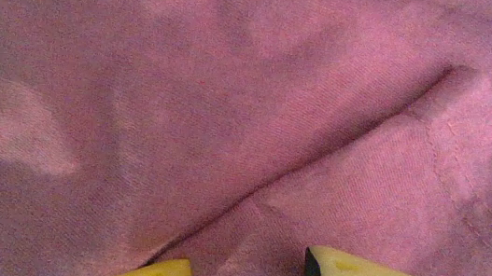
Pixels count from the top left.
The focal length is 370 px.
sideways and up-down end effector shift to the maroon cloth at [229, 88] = 0.5 cm to the left and 4.2 cm up
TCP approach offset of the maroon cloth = 1.8 cm
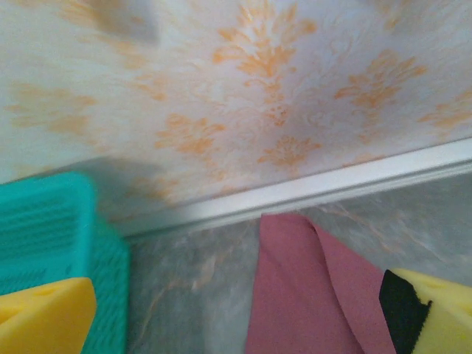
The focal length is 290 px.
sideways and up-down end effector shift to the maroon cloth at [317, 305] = 6.8 cm to the right and 12.8 cm down
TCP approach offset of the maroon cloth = 10.1 cm
